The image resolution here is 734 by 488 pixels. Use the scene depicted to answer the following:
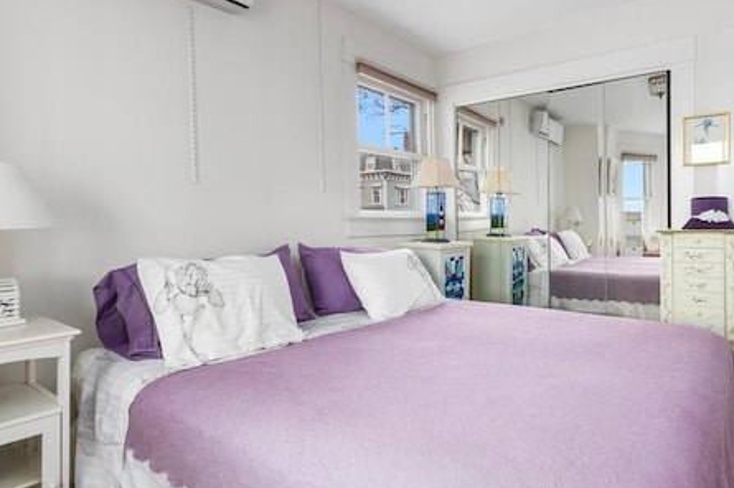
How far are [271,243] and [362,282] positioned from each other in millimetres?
671

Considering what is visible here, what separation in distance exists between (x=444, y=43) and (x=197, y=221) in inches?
103

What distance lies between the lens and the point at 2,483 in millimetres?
1591

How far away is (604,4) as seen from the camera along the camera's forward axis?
3.19 metres

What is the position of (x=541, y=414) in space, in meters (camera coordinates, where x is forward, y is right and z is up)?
(1.19, 0.43, -0.42)

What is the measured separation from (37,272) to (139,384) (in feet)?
2.50

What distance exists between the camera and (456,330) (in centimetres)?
215

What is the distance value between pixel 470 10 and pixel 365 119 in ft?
3.58

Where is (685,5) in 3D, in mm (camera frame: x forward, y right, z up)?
(2977, 2109, 1576)

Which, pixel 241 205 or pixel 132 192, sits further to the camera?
pixel 241 205

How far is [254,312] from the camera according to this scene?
79.5 inches

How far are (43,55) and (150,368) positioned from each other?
1331 millimetres

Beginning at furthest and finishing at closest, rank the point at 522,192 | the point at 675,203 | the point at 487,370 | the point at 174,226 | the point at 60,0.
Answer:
the point at 522,192
the point at 675,203
the point at 174,226
the point at 60,0
the point at 487,370

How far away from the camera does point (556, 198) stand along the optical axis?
3.70 meters

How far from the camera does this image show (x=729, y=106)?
2.85m

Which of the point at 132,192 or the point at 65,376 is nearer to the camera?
the point at 65,376

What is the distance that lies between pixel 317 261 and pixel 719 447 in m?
1.95

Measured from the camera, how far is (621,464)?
37.4 inches

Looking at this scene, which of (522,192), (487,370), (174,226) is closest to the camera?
(487,370)

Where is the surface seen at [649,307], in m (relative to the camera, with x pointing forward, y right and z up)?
(3.23, 1.94, -0.43)

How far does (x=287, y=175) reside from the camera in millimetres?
3008

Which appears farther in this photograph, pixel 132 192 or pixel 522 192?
pixel 522 192

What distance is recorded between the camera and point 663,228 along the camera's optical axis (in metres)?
3.21
